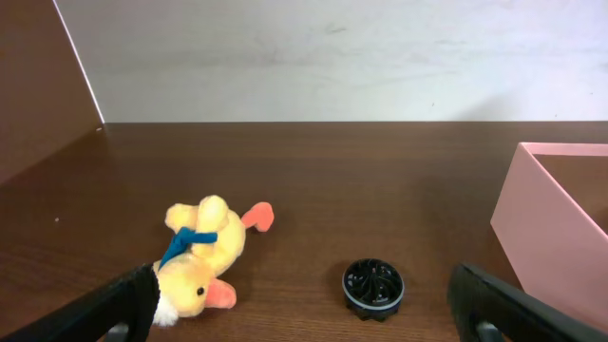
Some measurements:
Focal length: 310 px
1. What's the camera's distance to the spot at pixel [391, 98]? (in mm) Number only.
588
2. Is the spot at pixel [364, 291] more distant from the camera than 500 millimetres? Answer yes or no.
No.
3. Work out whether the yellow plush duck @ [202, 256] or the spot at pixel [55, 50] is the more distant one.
spot at pixel [55, 50]
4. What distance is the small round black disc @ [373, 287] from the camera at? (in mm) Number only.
262
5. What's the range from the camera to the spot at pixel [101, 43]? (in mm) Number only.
604
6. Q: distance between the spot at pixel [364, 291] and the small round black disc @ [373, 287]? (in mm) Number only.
9
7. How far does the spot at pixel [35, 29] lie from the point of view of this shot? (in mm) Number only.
548
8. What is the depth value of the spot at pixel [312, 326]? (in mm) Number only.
259
